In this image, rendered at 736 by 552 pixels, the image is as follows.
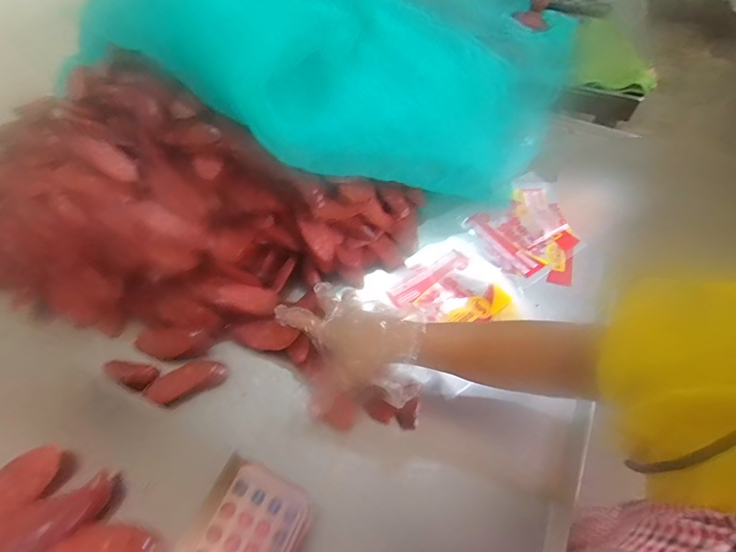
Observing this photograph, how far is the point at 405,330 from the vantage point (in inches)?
15.91

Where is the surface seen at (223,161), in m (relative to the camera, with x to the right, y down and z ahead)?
(-0.174, -0.138, 0.497)

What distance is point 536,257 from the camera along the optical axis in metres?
0.610

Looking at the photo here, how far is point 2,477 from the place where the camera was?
33.7 centimetres

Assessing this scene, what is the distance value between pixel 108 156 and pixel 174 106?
10.0cm

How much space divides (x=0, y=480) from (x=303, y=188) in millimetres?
405

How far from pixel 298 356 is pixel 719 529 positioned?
1.313 feet

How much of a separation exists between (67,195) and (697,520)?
629 mm

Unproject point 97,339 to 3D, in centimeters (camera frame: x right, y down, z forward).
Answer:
(-37.1, 8.7, 56.5)

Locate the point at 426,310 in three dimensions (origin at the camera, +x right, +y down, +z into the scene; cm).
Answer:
(7.9, 4.7, 55.5)

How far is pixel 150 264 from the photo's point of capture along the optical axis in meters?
0.516

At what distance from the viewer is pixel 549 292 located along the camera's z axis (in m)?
0.575

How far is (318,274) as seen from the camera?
1.890 feet

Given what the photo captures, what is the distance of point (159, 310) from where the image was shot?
1.774 feet

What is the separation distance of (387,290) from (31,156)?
0.477 m

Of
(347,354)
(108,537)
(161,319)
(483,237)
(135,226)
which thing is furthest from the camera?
(483,237)

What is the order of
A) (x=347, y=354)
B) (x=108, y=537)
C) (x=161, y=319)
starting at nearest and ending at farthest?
1. (x=108, y=537)
2. (x=347, y=354)
3. (x=161, y=319)

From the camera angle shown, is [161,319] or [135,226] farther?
[161,319]

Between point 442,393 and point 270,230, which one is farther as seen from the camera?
point 270,230

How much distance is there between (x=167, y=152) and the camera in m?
0.492

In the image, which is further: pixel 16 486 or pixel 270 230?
pixel 270 230

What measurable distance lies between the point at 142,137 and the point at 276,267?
0.224 m

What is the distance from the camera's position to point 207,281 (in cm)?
52.3
